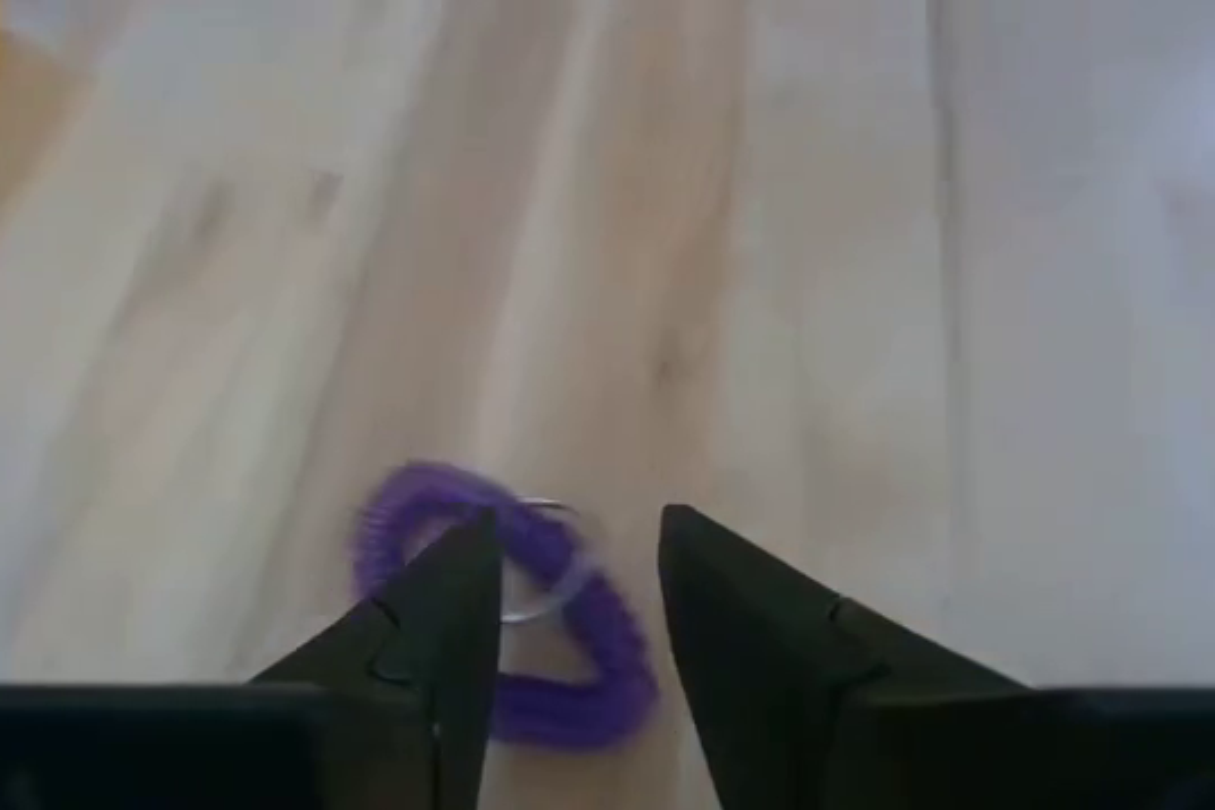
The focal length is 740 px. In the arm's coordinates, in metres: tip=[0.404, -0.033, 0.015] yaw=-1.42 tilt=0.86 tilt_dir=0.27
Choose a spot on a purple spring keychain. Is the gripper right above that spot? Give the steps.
Purple spring keychain: at (550, 713)
Where the gripper would land: (593, 581)
Gap right in the image ≈ -0.007 m
Gap up in the image ≈ -0.021 m
Image right, in the arm's axes = (cos(yaw), sin(yaw)) = (cos(-1.42), sin(-1.42)) = (0.150, -0.989)
Image up, in the arm's axes = (-sin(yaw), cos(yaw)) = (0.989, 0.150)
Move = gap right × image right + gap up × image up = -0.007 × (0.150, -0.989) + (-0.021) × (0.989, 0.150) = (-0.022, 0.004) m
Goal = tip + move = (0.404, -0.033) + (-0.022, 0.004) = (0.382, -0.029) m
Length of the move = √((-0.022)² + 0.004²) = 0.022 m
Lined up (within 0.02 m)? 0.022 ≥ 0.02, so no
